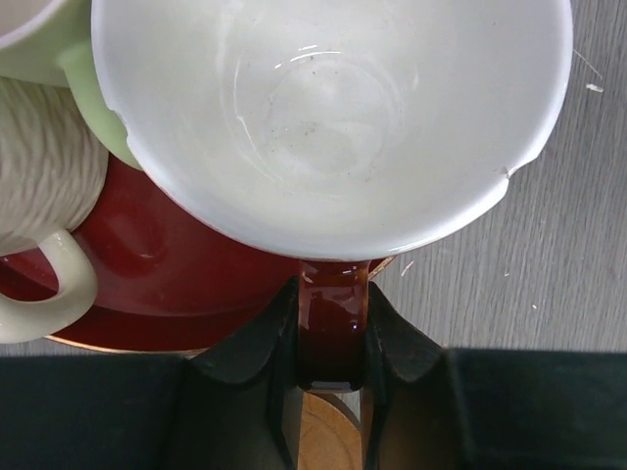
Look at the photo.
Is the spot at (175,337) nearer the camera than the spot at (370,338), or is it the reverse? Answer in a sentence.
Answer:
The spot at (370,338) sits closer.
Work out how far the spot at (101,254) is from the camera's viewpoint. Give it in cm. Tell me briefly.
Answer:
Estimated at 22.1 cm.
Distance of the spot at (258,276) from the lens (cm)? Tell me briefly.
Answer:
21.9 cm, roughly.
Need to know if the spot at (574,100) is further from the camera than the spot at (252,218). True or false?
Answer:
True.
How far is the spot at (490,220) from me, looking through this camera (cm)? Answer in a sentence.
Answer:
I'd say 20.8 cm.
